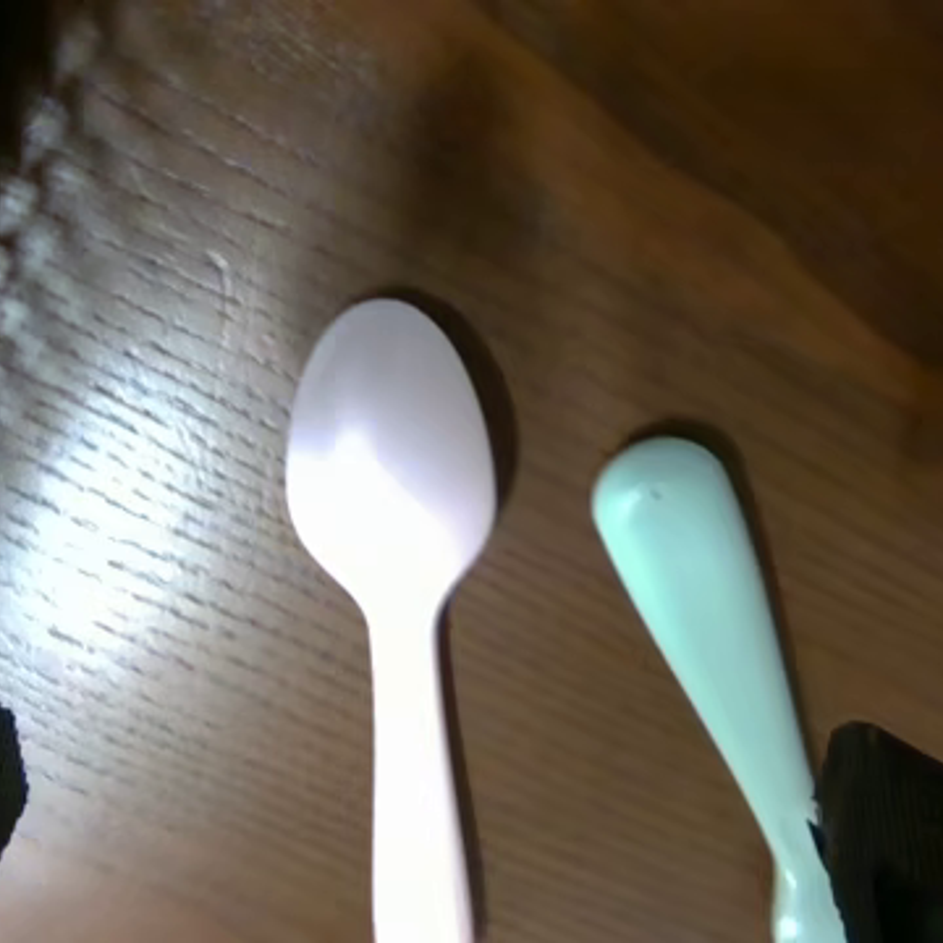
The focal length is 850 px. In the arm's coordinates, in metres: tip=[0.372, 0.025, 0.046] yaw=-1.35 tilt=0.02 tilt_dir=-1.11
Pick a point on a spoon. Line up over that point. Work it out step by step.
Spoon: pixel (386, 449)
Spot straight below the gripper: (406, 537)
Gap right in the image ≈ -0.004 m
Gap up in the image ≈ 0.016 m
Image right, in the arm's axes = (cos(yaw), sin(yaw)) = (cos(-1.35), sin(-1.35)) = (0.219, -0.976)
Image up, in the arm's axes = (-sin(yaw), cos(yaw)) = (0.976, 0.219)
Move = gap right × image right + gap up × image up = -0.004 × (0.219, -0.976) + 0.016 × (0.976, 0.219) = (0.015, 0.007) m
New position = tip + move = (0.372, 0.025) + (0.015, 0.007) = (0.387, 0.032) m
Distance to move = √(0.015² + 0.007²) = 0.017 m
Already lined up (within 0.02 m)? 0.017 < 0.02, so yes
